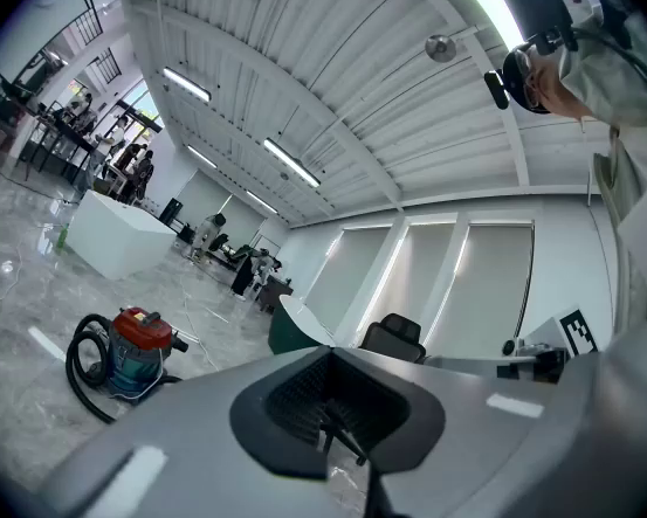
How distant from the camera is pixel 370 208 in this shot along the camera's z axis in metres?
3.143

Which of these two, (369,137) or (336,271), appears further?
(336,271)

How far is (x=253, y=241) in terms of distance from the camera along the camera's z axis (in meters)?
5.010

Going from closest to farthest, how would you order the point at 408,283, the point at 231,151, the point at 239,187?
the point at 408,283 → the point at 231,151 → the point at 239,187

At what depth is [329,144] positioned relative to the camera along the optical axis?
2.440 m

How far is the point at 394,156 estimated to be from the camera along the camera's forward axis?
6.779 feet

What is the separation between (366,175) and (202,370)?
3.200 metres

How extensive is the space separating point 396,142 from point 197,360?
305.1cm

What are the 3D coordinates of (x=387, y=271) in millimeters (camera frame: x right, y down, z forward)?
(925, 184, 2432)

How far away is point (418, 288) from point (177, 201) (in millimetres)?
6184

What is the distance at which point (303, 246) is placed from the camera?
201.72 inches

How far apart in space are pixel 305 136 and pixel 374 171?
1.280 meters

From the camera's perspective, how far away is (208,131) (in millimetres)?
3432

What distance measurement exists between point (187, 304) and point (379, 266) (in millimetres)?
2625

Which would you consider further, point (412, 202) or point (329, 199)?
point (329, 199)

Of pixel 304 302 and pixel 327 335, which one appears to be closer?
pixel 327 335

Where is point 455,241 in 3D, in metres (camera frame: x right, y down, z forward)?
(1.531, -0.209, 1.745)

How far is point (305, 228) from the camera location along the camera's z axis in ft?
18.540

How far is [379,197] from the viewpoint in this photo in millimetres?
3003

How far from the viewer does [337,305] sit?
2951 mm

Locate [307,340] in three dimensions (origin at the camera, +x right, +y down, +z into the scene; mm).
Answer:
(-184, 902, 1826)

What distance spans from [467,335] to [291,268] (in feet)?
14.118

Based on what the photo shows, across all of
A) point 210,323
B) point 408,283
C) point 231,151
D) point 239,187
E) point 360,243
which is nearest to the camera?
point 210,323
